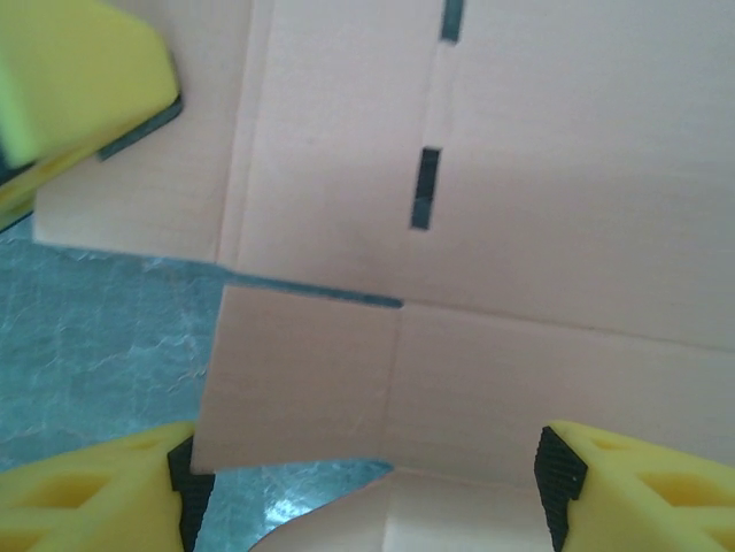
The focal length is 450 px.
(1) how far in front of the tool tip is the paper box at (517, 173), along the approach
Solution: It's 3.6 cm.
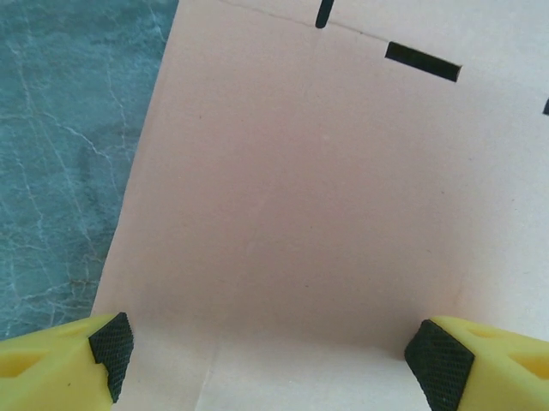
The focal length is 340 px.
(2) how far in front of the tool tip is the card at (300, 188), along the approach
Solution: It's 1.7 cm.
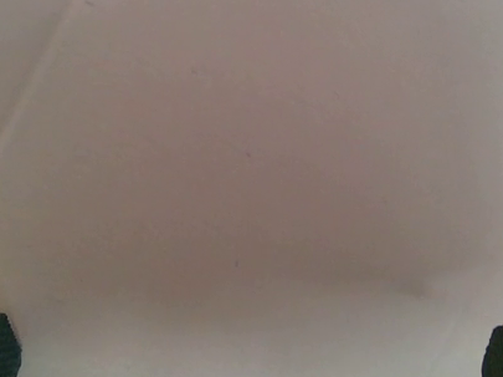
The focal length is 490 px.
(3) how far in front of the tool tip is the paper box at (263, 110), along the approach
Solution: It's 2.7 cm.
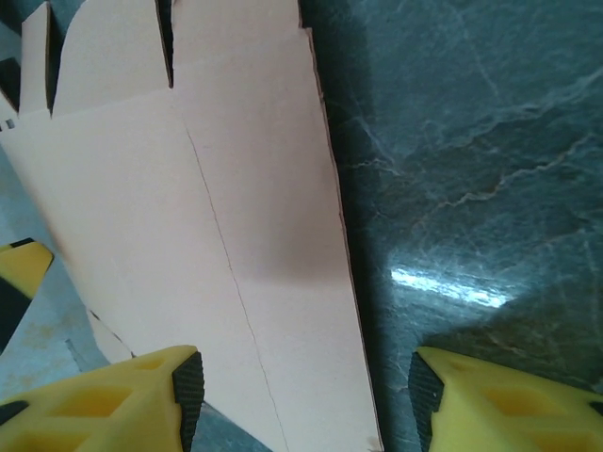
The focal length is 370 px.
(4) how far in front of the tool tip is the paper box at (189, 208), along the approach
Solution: It's 5.0 cm.
